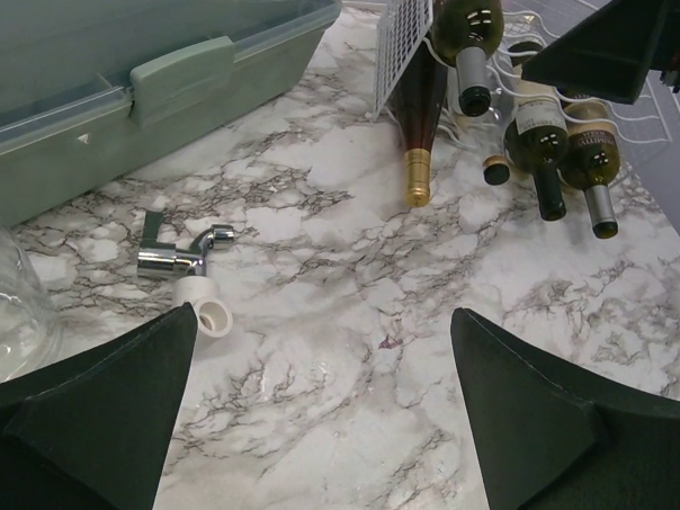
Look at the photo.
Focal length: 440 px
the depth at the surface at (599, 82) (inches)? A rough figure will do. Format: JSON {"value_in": 11}
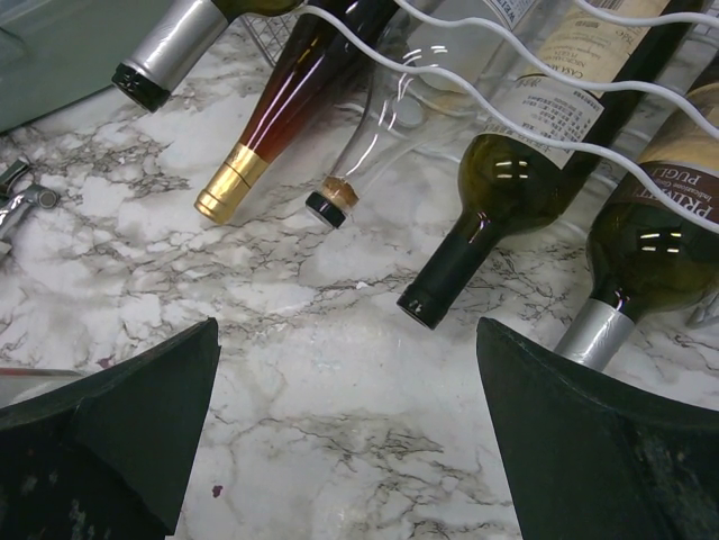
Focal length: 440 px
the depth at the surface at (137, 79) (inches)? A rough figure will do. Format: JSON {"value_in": 9}
